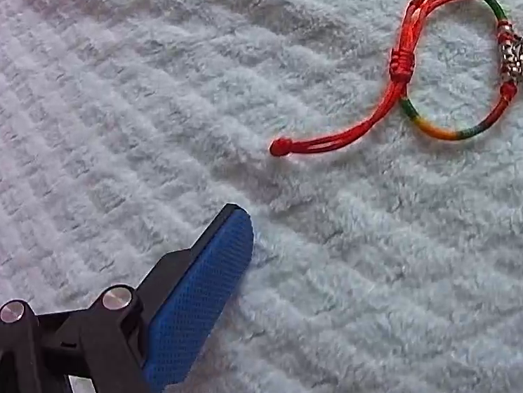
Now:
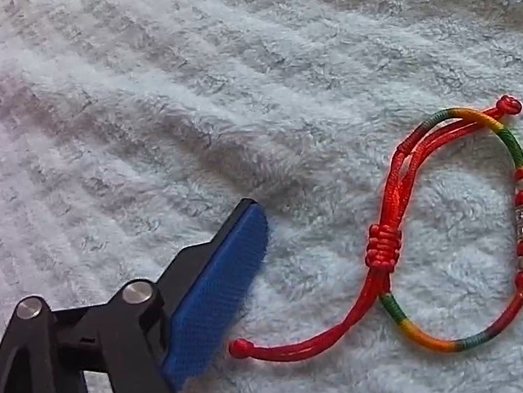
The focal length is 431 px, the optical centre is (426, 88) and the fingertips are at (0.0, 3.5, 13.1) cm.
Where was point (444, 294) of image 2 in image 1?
[447, 104]
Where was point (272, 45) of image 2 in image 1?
out of view
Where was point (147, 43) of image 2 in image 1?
out of view
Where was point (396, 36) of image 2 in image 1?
out of view
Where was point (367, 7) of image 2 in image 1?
out of view
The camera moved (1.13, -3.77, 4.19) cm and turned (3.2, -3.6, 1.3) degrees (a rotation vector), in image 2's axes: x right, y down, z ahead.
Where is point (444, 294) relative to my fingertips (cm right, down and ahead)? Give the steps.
Same point in image 1: (447, 104)
Lens distortion: too large to triangulate
Depth ≈ 9.4 cm
Right of the camera ≈ 0.4 cm
Down from the camera ≈ 4.9 cm
From the fingertips = (right, down, depth) - fingertips = (0.4, 4.9, 9.4) - (0.0, 3.5, 13.1) = (0.4, 1.4, -3.7) cm
Between the fingers? maybe
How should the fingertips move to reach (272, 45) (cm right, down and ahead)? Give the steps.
Same point in image 1: out of view, so can't triangulate
Depth ≈ 14.1 cm
Right of the camera ≈ -5.3 cm
Down from the camera ≈ -1.5 cm
From the fingertips = (right, down, depth) - fingertips = (-5.3, -1.5, 14.1) - (0.0, 3.5, 13.1) = (-5.3, -5.0, 1.0) cm
Between the fingers? no
